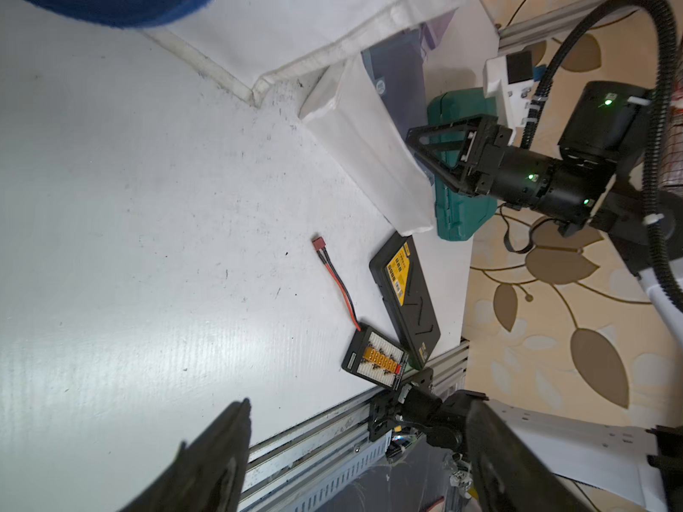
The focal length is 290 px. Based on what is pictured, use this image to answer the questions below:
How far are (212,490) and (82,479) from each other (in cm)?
24.1

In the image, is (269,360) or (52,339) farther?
(269,360)

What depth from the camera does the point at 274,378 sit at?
33.1 centimetres

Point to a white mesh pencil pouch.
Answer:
(372, 146)

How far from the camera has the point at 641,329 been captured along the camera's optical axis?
0.515 metres

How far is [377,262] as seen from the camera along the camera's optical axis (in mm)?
415

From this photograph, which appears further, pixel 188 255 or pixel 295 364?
pixel 295 364

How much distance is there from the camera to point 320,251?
0.352m

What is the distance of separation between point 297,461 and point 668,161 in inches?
27.03

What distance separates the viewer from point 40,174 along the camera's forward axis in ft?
0.631

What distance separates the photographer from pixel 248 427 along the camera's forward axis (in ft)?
0.319

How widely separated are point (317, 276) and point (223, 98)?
7.76 inches

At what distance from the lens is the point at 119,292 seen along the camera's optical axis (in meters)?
0.227

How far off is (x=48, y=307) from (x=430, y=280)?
1.669 feet

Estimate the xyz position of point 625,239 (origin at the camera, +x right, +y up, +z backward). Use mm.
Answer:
(270, 15, -255)

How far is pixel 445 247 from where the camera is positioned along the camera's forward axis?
1.894ft

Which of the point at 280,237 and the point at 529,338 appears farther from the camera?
the point at 529,338

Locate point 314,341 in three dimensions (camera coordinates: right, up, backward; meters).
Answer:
(-0.033, -0.102, -0.366)
